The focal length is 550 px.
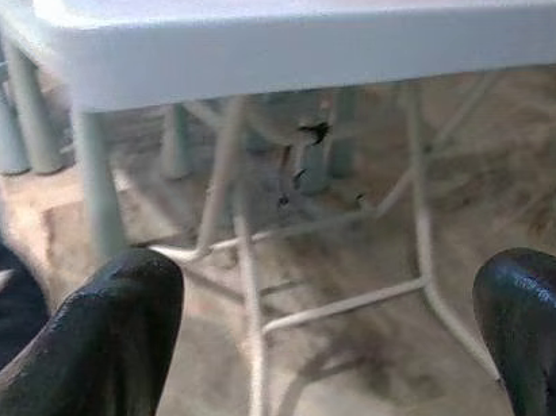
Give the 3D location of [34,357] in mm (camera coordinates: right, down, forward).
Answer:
(-29, 18, 64)

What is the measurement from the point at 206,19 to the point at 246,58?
2.7cm

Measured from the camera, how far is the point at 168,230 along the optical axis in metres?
1.278

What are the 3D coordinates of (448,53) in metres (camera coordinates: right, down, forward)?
(0.100, -0.091, 0.325)

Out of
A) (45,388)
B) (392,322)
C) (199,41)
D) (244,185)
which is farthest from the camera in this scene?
(392,322)

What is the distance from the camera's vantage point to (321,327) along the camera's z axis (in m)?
1.070

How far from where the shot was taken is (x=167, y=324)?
0.093 metres

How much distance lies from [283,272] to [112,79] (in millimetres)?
952

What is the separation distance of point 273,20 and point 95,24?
8.5 cm

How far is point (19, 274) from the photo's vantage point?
333 mm

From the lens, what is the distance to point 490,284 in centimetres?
9.4

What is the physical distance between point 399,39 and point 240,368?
79.2 cm

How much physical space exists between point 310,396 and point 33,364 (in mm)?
939

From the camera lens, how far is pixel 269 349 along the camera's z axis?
3.354 feet

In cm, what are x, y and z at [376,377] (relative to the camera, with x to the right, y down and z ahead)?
(18.0, 31.1, 98.0)

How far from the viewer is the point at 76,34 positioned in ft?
0.828

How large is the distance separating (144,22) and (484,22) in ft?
0.643

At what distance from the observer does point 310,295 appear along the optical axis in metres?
1.139

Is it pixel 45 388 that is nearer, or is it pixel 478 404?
pixel 45 388

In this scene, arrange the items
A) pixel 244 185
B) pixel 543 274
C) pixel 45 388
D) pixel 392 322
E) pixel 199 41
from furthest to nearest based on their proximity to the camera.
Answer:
pixel 392 322 > pixel 244 185 > pixel 199 41 > pixel 543 274 > pixel 45 388

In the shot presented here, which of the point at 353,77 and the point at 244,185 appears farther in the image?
the point at 244,185

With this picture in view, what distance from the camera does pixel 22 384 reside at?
0.198 feet

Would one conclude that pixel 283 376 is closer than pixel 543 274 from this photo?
No
